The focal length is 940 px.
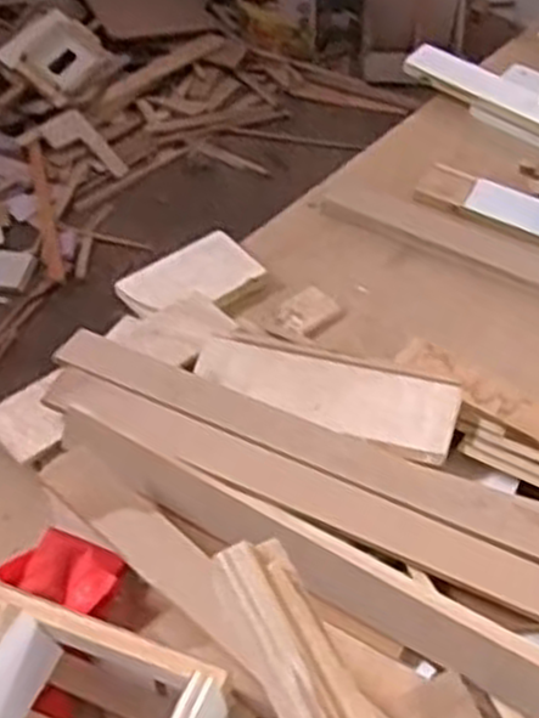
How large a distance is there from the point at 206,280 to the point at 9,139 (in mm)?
1555

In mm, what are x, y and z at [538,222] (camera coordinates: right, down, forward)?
(335, -169, 1166)

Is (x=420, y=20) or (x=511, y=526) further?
(x=420, y=20)

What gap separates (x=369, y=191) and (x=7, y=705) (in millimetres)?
750

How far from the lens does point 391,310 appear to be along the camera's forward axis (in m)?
1.081

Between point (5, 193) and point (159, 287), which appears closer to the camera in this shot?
point (159, 287)

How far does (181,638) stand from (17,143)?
195.0 cm

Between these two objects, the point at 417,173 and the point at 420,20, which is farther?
the point at 420,20

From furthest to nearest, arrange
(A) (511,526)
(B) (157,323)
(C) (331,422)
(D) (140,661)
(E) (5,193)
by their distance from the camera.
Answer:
1. (E) (5,193)
2. (B) (157,323)
3. (C) (331,422)
4. (A) (511,526)
5. (D) (140,661)

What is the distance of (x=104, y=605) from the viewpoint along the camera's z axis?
32.53 inches

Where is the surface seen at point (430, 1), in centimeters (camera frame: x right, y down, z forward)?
(44.0, -96.7, 261.9)

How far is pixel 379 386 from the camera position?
93.4cm

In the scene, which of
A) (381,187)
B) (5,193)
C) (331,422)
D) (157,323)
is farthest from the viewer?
(5,193)

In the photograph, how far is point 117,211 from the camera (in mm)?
2376

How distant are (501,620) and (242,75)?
2.171 m

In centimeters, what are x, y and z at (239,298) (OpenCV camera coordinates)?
(-3.3, -6.8, 108.9)

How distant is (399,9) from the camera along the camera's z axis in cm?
262.5

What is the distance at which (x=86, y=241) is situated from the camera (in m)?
2.244

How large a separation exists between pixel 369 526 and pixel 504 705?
19.8 centimetres

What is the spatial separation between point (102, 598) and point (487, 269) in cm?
59.5

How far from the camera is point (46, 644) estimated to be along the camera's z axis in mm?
755

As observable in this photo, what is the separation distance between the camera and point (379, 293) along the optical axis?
43.11 inches

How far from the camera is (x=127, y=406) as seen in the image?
947 millimetres
